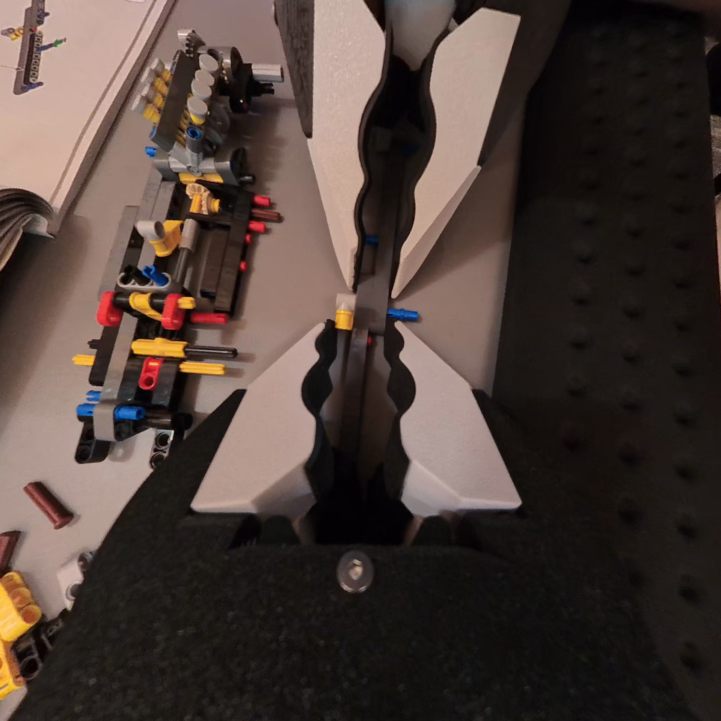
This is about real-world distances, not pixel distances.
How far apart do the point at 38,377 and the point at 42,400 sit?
11mm

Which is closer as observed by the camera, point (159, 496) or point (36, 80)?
point (159, 496)

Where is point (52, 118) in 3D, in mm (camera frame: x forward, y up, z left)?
(172, 138, 175)

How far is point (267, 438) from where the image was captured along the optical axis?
0.078 metres

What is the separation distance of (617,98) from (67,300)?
311 mm

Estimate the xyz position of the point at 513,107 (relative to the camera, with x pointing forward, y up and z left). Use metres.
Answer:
(0.107, 0.090, -0.054)

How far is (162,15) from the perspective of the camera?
0.195 m

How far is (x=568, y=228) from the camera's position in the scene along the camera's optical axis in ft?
0.482

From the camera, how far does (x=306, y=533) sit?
12.9 centimetres

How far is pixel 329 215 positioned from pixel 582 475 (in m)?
0.150

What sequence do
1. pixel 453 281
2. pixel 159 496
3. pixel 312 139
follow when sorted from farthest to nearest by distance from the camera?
pixel 453 281 > pixel 312 139 > pixel 159 496

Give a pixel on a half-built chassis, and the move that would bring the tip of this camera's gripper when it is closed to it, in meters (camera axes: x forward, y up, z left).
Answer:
[163,303], offset (-0.026, 0.009, 0.082)

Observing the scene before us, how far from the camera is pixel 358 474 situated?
0.136 m

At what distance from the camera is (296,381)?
98 mm

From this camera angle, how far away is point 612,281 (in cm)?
14.1

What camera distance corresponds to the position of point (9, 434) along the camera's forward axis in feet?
0.443

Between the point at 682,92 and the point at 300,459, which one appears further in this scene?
the point at 682,92

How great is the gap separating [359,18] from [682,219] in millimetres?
174
